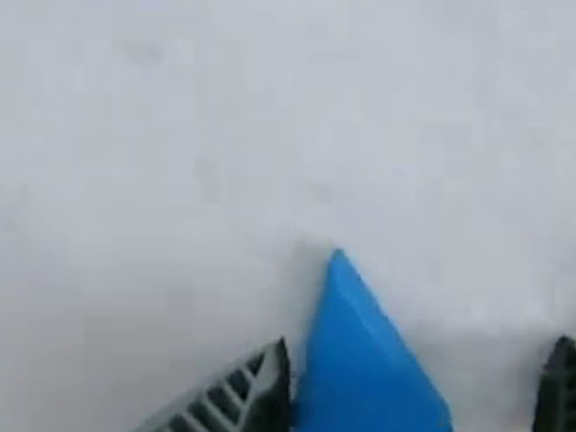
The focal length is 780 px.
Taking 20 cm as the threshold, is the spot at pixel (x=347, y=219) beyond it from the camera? no
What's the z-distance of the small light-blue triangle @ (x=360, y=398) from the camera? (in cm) roughly 11.2 cm
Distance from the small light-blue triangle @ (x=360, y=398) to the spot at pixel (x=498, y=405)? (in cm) roughly 2.6 cm
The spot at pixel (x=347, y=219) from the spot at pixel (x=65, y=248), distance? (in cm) roughly 4.3 cm
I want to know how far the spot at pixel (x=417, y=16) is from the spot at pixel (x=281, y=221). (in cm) roughly 3.4 cm
